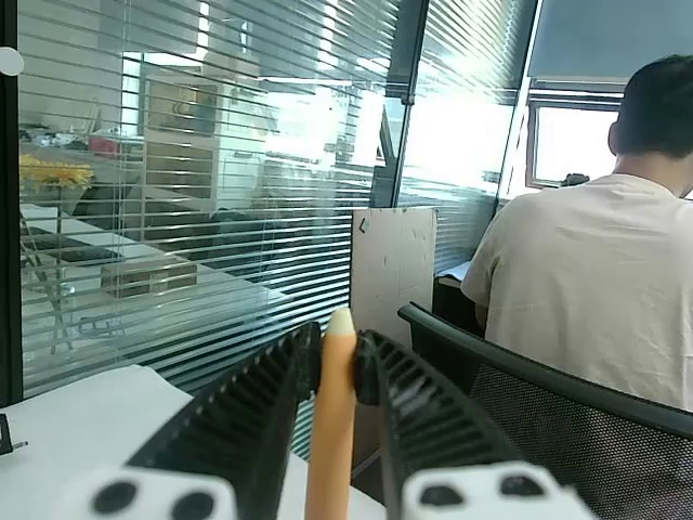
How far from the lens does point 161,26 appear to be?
76.1cm

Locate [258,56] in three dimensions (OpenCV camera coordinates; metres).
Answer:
(-0.187, -0.384, 0.924)

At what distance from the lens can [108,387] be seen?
74.0 centimetres

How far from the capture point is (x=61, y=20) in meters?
0.65

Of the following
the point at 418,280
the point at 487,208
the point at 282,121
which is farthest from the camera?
the point at 487,208

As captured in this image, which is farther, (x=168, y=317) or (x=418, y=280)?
(x=418, y=280)

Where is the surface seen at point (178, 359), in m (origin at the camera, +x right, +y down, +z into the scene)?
(-0.339, 0.187, 0.926)

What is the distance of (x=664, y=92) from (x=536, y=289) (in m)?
0.36

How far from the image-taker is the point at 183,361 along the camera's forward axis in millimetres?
938

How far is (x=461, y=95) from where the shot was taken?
1613 mm

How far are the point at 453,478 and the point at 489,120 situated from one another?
1918 millimetres

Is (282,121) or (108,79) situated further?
(282,121)

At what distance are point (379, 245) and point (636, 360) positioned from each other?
660 millimetres

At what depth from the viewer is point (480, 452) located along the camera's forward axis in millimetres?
89

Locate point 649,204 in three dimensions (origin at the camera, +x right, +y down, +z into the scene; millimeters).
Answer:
(458, -88, 771)

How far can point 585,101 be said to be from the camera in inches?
77.49

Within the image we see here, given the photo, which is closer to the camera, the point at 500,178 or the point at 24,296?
the point at 24,296

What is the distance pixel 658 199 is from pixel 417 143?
31.12 inches

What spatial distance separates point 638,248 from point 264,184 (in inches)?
27.02

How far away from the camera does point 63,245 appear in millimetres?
722

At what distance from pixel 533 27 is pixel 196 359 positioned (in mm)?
1817

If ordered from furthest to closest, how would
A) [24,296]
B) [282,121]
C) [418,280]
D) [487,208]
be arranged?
[487,208] > [418,280] > [282,121] > [24,296]

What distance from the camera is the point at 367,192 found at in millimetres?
1301
